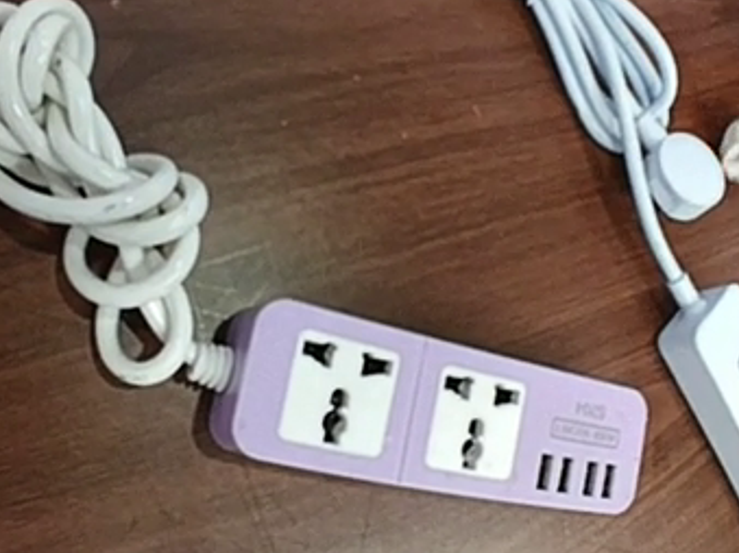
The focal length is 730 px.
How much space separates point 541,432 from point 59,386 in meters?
0.162

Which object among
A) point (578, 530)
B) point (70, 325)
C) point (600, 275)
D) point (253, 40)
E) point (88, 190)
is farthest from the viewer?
point (600, 275)

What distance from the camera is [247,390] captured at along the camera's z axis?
0.209 metres

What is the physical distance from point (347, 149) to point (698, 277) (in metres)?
0.189

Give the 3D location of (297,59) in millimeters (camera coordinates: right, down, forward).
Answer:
(-27, -80, 263)

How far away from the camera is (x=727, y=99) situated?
0.366m

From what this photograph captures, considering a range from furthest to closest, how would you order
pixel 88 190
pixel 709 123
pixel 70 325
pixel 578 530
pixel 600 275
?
pixel 709 123
pixel 600 275
pixel 578 530
pixel 70 325
pixel 88 190

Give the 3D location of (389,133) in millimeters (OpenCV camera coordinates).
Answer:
(8, -54, 274)

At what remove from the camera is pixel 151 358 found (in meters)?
0.227

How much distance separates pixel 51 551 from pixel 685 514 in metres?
0.272

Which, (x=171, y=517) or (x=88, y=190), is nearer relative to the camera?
(x=88, y=190)

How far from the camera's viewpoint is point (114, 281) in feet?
0.669

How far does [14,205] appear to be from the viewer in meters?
0.194

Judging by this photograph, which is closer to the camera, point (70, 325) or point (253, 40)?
point (70, 325)

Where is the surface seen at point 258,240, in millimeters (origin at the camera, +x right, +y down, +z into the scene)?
(-38, -12, 248)

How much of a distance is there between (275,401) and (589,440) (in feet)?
0.392

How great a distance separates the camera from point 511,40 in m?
0.306

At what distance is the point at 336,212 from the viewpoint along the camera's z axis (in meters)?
0.262

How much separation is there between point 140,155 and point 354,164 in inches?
3.27

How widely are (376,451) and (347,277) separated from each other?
0.218ft

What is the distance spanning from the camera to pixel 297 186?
25.7cm

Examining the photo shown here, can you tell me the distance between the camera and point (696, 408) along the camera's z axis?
1.032ft

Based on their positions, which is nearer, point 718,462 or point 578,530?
point 578,530
